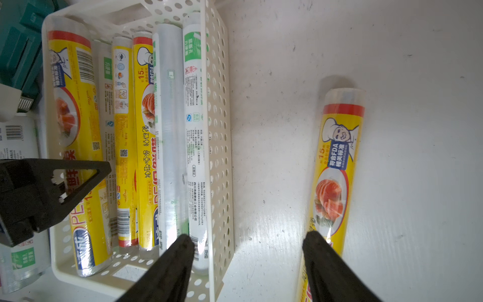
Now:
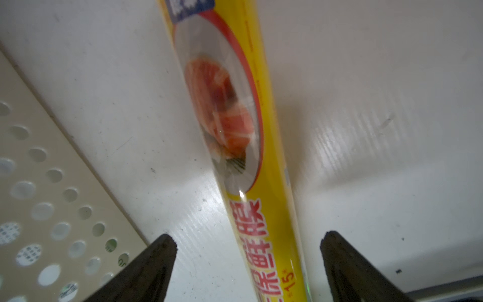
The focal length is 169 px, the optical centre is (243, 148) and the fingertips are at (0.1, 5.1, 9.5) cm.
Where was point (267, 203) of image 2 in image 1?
[334, 246]
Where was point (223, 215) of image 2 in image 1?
[290, 245]
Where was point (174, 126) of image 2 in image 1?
[288, 187]
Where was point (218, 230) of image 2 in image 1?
[282, 253]
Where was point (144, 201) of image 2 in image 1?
[248, 215]
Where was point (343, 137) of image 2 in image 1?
[374, 233]
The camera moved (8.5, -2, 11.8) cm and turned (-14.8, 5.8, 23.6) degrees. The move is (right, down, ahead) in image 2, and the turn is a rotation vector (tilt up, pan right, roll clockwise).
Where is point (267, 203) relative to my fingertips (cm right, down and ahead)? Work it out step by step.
In image 1: (334, 246)
Lens distortion: small
With the camera's turn undone = (334, 246) rotated by (14.8, -5.8, -23.6) degrees = (326, 158)
Parallax in x = 326 - 267 = 59 px
Pixels from centre = 326 - 243 = 83 px
Depth = (focal length × move right - pixels from centre × move ahead) / parallax = (169 × 8.5 - 83 × 11.8) / 59 = (1436.5 - 979.4) / 59 = 457.1 / 59 = 7.7 cm
Right of the camera = (x - centre x) × depth / focal length = (267 - 243) × 7.7 / 169 = 1.1 cm
Down from the camera = (y - centre y) × depth / focal length = (203 - 148) × 7.7 / 169 = 2.5 cm
From the fingertips = (right, down, depth) - fingertips = (1.1, 2.5, 7.7) - (0.1, 5.1, 9.5) = (1.0, -2.6, -1.8) cm
If I closed now, would that point be between the fingertips? no
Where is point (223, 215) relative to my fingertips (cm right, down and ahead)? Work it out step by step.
In image 1: (290, 245)
Lens distortion: small
With the camera's turn undone = (290, 245) rotated by (14.8, -5.8, -23.6) degrees = (291, 173)
Parallax in x = 291 - 223 = 68 px
Pixels from centre = 291 - 243 = 48 px
Depth = (focal length × move right - pixels from centre × move ahead) / parallax = (169 × 8.5 - 48 × 11.8) / 68 = (1436.5 - 566.4) / 68 = 870.1 / 68 = 12.8 cm
Right of the camera ≈ -1.5 cm
Down from the camera ≈ 4.7 cm
From the fingertips = (right, down, depth) - fingertips = (-1.5, 4.7, 12.8) - (0.1, 5.1, 9.5) = (-1.6, -0.4, 3.3) cm
If I closed now, would that point be between the fingertips? no
